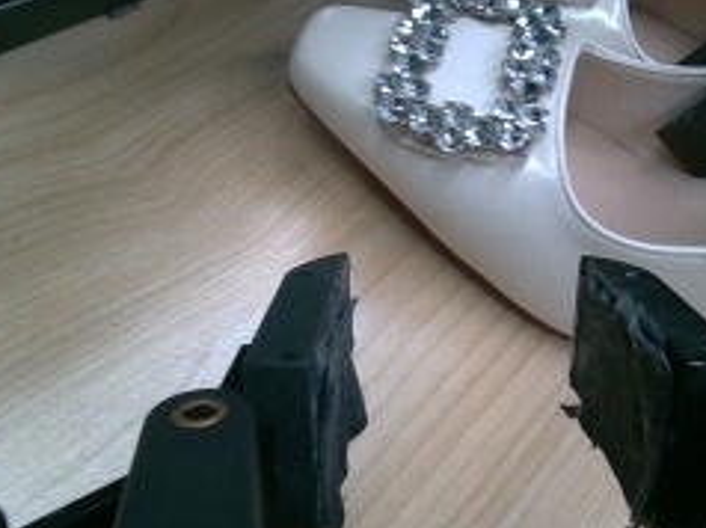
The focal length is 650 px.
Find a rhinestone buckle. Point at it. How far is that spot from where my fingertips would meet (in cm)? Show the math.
Where the fingertips would meet: pixel (458, 311), depth ≈ 11.2 cm
Rhinestone buckle: pixel (437, 129), depth ≈ 15.5 cm
Forward = object depth - fingertip depth = 15.5 - 11.2 = 4.3 cm
Right of the fingertips ≈ -0.1 cm
Down from the fingertips ≈ -4.3 cm
Straight-line distance = sqrt(forward^2 + right^2 + down^2) = sqrt(4.3^2 + (-0.1)^2 + (-4.3)^2) = 6.1 cm
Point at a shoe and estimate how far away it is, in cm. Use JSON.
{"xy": [538, 188], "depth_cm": 15.1}
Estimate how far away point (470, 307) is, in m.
0.18
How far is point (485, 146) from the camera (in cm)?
15.3
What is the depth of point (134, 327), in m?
0.14
